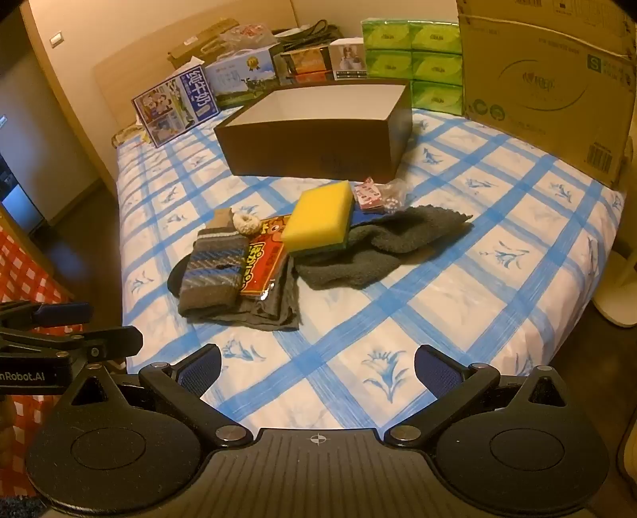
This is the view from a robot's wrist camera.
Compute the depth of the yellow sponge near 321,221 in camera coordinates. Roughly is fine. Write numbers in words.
Thirty-three centimetres.

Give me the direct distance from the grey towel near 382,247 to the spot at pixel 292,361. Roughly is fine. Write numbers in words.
Seventeen centimetres.

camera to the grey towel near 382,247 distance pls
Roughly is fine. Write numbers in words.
Thirty-five centimetres.

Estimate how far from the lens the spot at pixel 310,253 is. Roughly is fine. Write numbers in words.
Thirty-five centimetres.

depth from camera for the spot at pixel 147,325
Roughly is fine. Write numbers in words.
Thirty-eight centimetres.

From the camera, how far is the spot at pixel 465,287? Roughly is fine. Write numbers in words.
Thirty-two centimetres.

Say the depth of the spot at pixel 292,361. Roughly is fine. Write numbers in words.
Thirty-one centimetres.

